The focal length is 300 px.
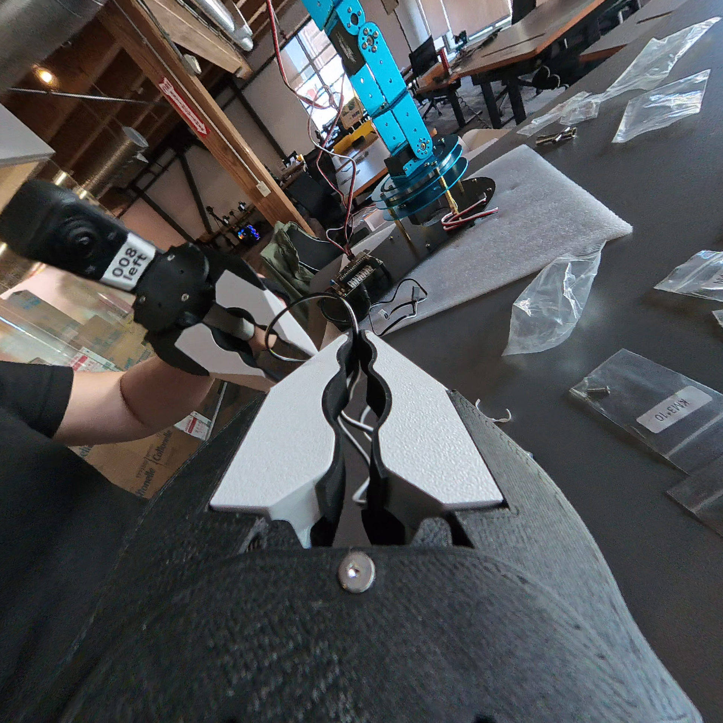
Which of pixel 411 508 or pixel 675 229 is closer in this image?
pixel 411 508

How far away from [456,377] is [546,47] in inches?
107.84

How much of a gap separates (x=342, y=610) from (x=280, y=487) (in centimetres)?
2.8

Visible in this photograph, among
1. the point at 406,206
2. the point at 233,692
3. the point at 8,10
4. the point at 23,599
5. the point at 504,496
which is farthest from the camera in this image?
the point at 8,10

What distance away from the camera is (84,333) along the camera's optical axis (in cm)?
232.3

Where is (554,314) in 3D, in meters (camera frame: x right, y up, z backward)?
(0.127, 0.031, -0.200)

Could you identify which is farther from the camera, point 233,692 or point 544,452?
point 544,452

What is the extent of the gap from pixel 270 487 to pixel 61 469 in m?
0.37

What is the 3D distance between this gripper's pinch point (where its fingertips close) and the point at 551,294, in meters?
0.15

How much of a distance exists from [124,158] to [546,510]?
22.336ft

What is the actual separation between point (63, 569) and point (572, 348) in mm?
433

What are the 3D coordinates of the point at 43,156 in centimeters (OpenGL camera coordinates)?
(-290.8, 187.3, -277.1)

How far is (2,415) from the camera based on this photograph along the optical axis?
298mm

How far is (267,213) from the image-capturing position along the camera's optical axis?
3.25 metres

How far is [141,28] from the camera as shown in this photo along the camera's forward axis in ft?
7.71

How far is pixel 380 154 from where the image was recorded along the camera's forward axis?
2451mm

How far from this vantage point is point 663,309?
0.18 m

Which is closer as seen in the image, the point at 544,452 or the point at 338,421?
the point at 544,452

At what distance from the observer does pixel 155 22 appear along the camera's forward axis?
2413 millimetres

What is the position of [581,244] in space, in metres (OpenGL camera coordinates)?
(0.179, 0.095, -0.247)

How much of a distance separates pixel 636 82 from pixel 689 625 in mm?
512

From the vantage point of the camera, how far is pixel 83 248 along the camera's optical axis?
0.603ft

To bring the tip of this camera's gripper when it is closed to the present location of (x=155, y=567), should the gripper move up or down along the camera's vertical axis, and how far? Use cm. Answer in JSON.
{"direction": "down", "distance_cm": 5.0}

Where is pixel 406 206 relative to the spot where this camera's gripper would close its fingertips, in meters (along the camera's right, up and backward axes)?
(0.057, 0.177, -0.218)

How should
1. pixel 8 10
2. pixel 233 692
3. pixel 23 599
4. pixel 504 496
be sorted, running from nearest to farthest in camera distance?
pixel 233 692
pixel 504 496
pixel 23 599
pixel 8 10

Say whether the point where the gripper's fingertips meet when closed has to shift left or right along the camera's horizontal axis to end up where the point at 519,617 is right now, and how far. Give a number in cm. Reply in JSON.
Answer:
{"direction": "right", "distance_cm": 2.5}

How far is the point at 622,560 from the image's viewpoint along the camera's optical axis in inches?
5.10
